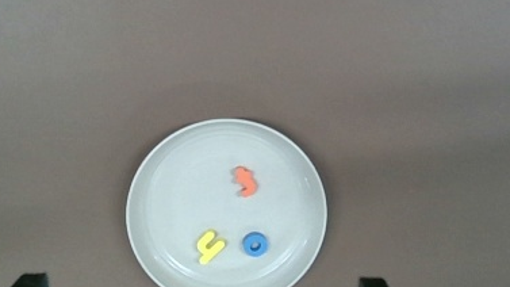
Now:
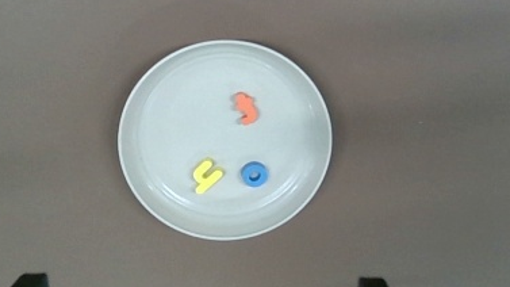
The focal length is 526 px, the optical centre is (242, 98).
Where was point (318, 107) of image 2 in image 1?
[313, 179]
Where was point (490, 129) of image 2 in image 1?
[478, 196]
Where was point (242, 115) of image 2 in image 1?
[242, 188]
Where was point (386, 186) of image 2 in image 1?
[382, 253]
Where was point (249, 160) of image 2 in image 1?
[250, 230]
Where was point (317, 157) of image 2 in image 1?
[313, 227]
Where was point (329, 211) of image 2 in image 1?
[328, 279]
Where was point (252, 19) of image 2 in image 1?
[249, 99]
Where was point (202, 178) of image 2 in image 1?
[205, 248]
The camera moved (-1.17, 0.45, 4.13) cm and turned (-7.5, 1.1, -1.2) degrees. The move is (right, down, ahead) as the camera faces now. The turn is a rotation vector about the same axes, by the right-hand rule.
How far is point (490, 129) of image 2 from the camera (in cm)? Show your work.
In image 1: (478, 196)
Lens distortion: small
With the camera's turn undone = (478, 196) rotated by (7.5, -1.1, 1.2) degrees = (461, 130)
Disparity in x = 461 - 490 = -29 px
Pixels from centre = 461 - 242 = 219 px
Depth = (focal length * move right - pixels from centre * move ahead) / disparity = (526 * (-1.17) - 219 * 4.13) / (-29) = (-615.42 - 904.47) / (-29) = -1519.89 / (-29) = 52.4 cm
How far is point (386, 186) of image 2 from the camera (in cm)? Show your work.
In image 1: (382, 253)
Lens distortion: small
With the camera's turn undone = (382, 253) rotated by (7.5, -1.1, 1.2) degrees = (365, 183)
Disparity in x = 365 - 386 = -21 px
Pixels from centre = 365 - 242 = 123 px
Depth = (focal length * move right - pixels from centre * move ahead) / disparity = (526 * (-1.17) - 123 * 4.13) / (-21) = (-615.42 - 507.99) / (-21) = -1123.41 / (-21) = 53.5 cm
